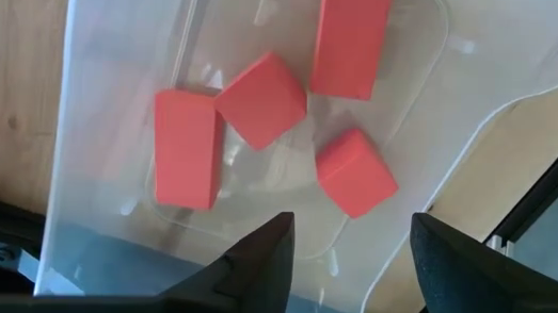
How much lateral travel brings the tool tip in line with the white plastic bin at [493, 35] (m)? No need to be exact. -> Close to 0.08 metres to the right.
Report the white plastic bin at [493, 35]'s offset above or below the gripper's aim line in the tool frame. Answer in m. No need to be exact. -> You'd move 0.06 metres up.
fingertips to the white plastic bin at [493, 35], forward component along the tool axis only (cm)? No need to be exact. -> Still 9 centimetres.
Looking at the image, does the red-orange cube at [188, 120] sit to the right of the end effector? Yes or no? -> No.
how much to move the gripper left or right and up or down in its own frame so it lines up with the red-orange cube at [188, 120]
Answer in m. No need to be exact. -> It's 0.08 metres to the left and 0.02 metres up in the gripper's frame.
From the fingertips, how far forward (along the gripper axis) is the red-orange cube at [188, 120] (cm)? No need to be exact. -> That'd be 7 centimetres.
